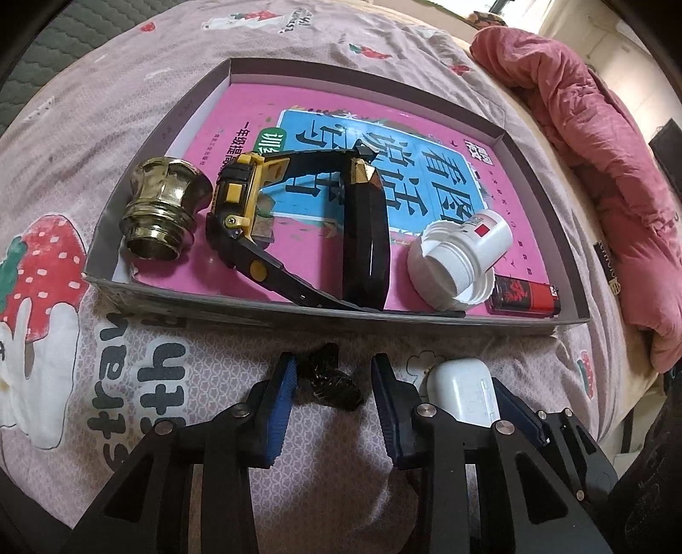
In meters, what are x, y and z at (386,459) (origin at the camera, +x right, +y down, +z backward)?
(0.025, 0.083, -0.110)

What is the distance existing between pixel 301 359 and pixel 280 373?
0.064 ft

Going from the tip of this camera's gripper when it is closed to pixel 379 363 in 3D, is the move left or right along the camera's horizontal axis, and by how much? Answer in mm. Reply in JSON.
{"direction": "right", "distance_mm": 18}

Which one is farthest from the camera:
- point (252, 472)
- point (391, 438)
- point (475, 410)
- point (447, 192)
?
point (447, 192)

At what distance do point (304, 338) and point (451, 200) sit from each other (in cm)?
14.3

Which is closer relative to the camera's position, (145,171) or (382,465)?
(145,171)

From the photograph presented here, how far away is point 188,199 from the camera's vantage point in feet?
0.303

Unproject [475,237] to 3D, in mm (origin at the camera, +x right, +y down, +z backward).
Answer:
(65, -26, -110)

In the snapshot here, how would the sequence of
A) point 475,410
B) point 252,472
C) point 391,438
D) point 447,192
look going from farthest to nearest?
point 447,192, point 475,410, point 252,472, point 391,438

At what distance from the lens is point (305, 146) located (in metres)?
0.158

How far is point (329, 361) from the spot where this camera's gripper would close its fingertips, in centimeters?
1.5

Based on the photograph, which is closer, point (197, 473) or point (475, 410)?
point (197, 473)

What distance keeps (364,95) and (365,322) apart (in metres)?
0.225

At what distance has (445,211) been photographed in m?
0.165

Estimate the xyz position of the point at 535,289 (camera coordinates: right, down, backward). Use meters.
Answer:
(0.139, -0.002, -0.146)

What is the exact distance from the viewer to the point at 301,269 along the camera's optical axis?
0.124 meters

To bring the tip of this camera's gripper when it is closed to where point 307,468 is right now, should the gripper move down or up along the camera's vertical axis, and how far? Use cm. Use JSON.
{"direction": "down", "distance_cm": 4.6}

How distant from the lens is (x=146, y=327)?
96mm

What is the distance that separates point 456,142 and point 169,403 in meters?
0.306

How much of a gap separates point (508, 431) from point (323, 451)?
0.264 feet

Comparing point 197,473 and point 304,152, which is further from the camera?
point 304,152

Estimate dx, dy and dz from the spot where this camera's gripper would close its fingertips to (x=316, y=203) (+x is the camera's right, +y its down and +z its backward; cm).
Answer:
(-1.1, -8.4, -0.9)

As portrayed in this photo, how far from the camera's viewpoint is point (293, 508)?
0.297ft

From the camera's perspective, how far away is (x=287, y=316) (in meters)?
0.092

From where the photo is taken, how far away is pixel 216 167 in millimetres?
135

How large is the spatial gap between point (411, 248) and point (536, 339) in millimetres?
129

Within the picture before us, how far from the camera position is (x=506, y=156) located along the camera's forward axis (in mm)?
218
